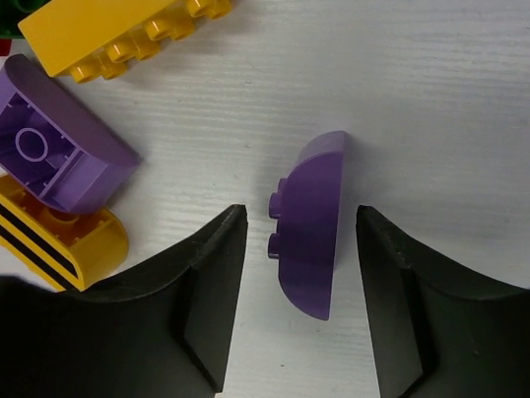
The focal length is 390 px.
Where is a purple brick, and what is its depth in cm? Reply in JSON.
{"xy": [52, 146], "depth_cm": 14.4}
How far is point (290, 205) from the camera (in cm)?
12.5
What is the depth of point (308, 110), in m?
0.149
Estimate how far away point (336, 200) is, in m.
0.123
